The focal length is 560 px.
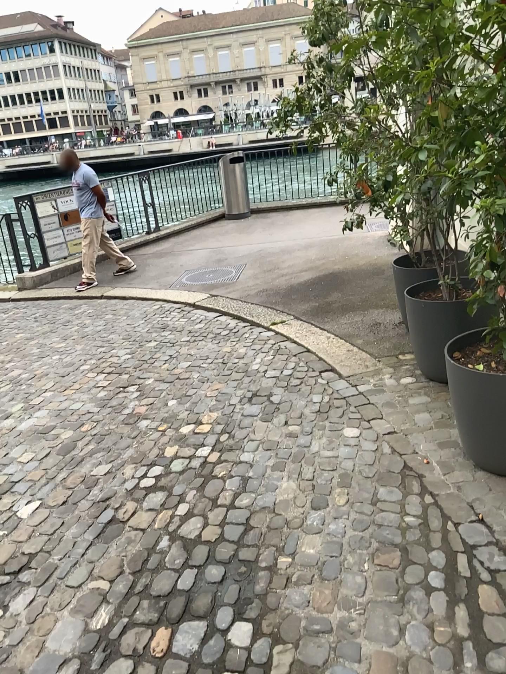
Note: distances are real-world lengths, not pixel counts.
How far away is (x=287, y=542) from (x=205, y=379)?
178cm

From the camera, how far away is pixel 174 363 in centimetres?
420

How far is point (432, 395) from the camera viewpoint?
3.25m

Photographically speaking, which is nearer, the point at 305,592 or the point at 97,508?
the point at 305,592

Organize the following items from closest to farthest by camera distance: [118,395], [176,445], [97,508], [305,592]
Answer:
[305,592], [97,508], [176,445], [118,395]

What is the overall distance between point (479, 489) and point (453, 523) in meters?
0.26

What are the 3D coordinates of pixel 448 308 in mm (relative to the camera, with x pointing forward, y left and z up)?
(3141, -1104, 121)

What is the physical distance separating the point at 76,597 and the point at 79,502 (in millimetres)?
618

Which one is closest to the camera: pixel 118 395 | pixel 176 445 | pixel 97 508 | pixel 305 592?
pixel 305 592

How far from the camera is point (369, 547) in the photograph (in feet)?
6.96

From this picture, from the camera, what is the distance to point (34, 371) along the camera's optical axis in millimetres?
4328

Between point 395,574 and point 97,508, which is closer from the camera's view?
point 395,574

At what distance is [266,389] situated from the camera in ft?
11.7

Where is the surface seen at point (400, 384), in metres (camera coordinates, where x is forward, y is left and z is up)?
(3.41, -0.91, -0.34)

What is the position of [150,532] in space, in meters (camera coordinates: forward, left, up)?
(2.34, 0.43, -0.85)

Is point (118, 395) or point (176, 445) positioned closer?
point (176, 445)

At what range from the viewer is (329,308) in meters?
4.97

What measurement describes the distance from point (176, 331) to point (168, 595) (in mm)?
3094

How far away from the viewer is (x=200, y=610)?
192 cm

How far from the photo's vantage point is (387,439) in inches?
112

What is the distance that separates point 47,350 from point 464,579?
3822 millimetres

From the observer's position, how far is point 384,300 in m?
4.91

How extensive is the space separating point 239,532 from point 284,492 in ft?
1.00
